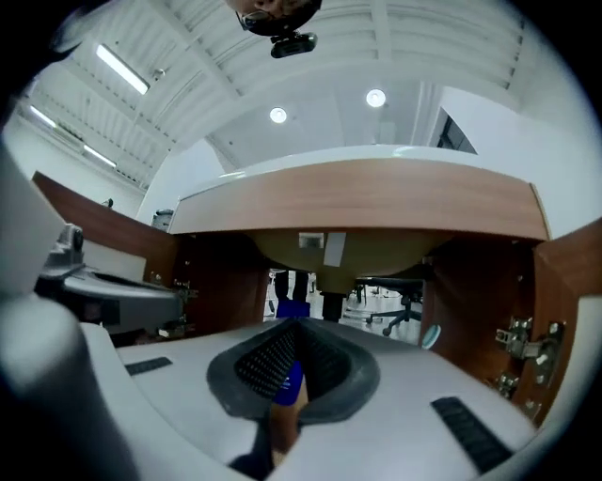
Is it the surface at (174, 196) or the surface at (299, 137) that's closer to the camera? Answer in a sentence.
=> The surface at (174, 196) is nearer the lens.
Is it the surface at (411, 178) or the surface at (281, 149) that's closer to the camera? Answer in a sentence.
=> The surface at (411, 178) is nearer the lens.
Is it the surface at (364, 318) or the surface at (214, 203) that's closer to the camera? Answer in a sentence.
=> The surface at (214, 203) is nearer the lens.
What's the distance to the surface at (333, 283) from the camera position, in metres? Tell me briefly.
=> Estimated at 0.25 m.
